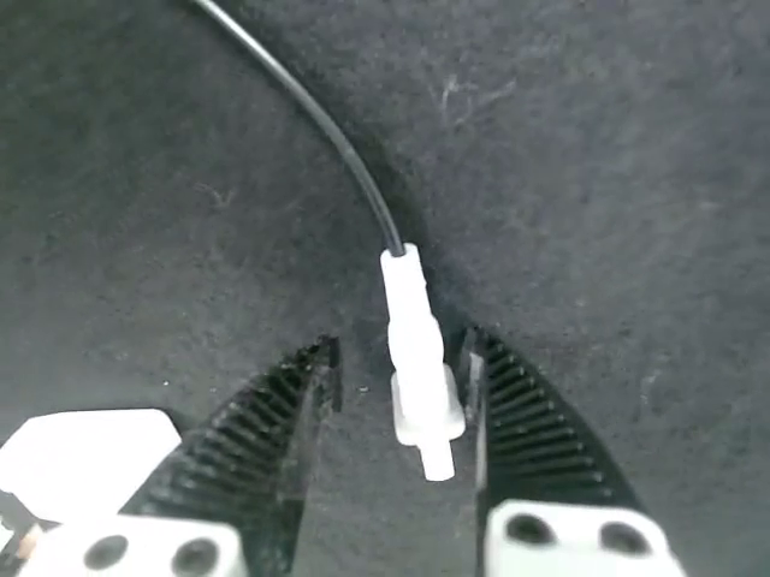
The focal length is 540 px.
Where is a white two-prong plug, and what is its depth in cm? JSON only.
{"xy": [421, 362], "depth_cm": 11.4}
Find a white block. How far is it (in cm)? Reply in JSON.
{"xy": [84, 446], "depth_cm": 16.3}
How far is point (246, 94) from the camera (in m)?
0.100
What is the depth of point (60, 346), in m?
0.142
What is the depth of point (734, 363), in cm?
12.0
